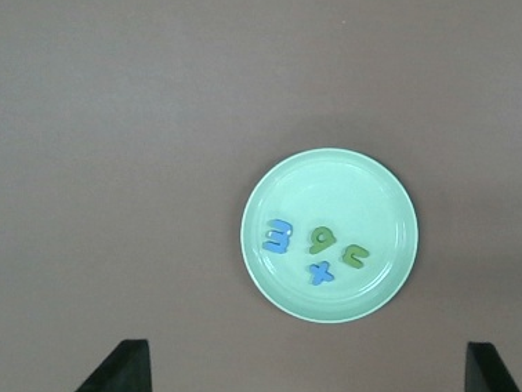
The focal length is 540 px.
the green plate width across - 0.201 m
